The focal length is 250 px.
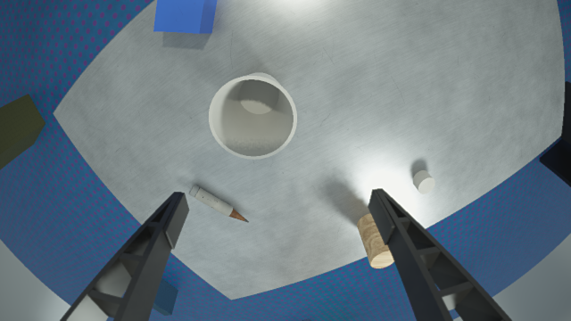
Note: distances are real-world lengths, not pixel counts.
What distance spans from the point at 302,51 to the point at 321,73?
34 millimetres

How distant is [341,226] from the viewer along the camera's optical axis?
1.267ft

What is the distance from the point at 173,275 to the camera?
1712mm

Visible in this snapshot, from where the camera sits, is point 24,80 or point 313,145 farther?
point 24,80

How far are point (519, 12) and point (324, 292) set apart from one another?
213.3 cm

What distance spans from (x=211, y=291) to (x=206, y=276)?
1677mm

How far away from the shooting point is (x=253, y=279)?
0.45 m

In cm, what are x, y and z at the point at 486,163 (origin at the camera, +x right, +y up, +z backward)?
(36.0, -0.6, -33.9)

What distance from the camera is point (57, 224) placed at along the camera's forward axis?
1.46 m

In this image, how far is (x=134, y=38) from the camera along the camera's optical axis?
0.23m

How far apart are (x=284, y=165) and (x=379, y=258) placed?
187mm

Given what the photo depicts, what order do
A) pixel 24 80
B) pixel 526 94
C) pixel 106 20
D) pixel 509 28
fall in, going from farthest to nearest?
pixel 24 80, pixel 106 20, pixel 526 94, pixel 509 28

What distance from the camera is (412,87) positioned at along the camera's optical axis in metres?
0.28

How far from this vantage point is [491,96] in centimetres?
28.0

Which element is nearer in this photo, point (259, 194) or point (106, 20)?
point (259, 194)

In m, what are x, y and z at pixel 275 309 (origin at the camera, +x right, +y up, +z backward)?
(-0.095, -1.377, -1.989)

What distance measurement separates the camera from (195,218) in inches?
14.46
